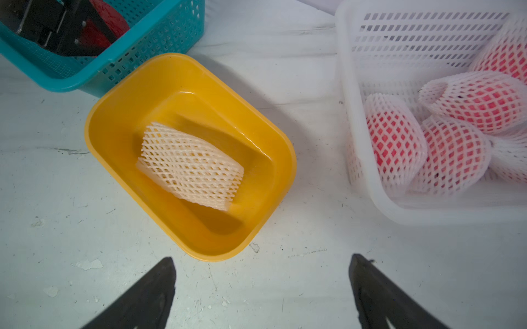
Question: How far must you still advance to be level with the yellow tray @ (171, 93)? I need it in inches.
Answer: 9.6

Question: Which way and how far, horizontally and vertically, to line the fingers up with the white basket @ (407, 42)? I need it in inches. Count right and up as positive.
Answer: [8.7, 4.4]

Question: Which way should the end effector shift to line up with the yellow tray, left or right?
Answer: left

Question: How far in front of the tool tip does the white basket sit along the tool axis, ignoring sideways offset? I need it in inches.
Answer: 10.5

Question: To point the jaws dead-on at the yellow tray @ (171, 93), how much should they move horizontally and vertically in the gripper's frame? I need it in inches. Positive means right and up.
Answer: [-5.7, 1.8]

